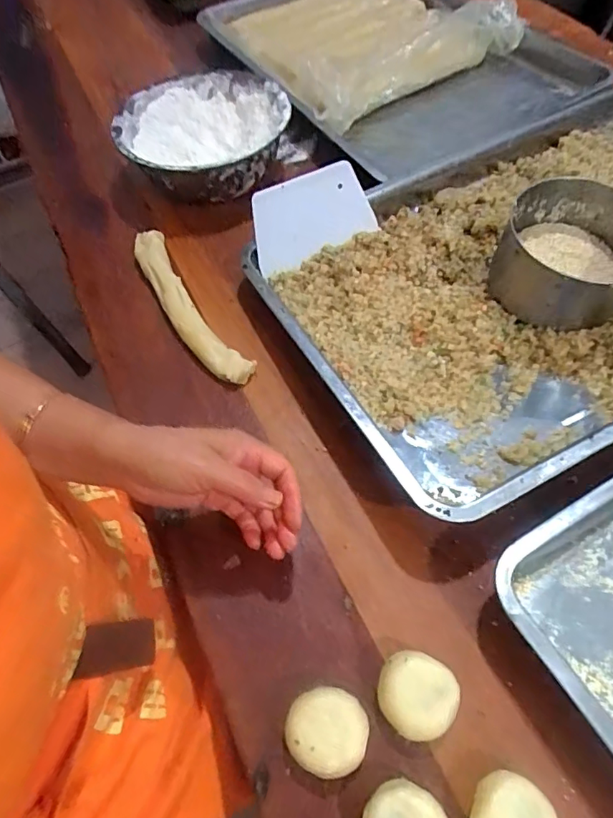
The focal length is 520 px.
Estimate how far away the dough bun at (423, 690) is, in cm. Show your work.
Edge pixels: (418, 650), (418, 742)
True size ≈ 6.5 cm
Size in pixels = 742 - 650 = 92 px
Distance from the camera = focal length · true size / size in pixels = 520 · 6.5 / 92 = 36.7 cm
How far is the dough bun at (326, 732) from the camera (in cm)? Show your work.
Edge pixels: (325, 686), (325, 780)
True size ≈ 6.5 cm
Size in pixels = 780 - 686 = 94 px
Distance from the camera = focal length · true size / size in pixels = 520 · 6.5 / 94 = 36.0 cm
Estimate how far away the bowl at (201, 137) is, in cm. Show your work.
Edge pixels: (110, 124), (288, 124)
True size ≈ 23.7 cm
Size in pixels = 288 - 110 = 178 px
Distance from the camera = focal length · true size / size in pixels = 520 · 23.7 / 178 = 69.2 cm
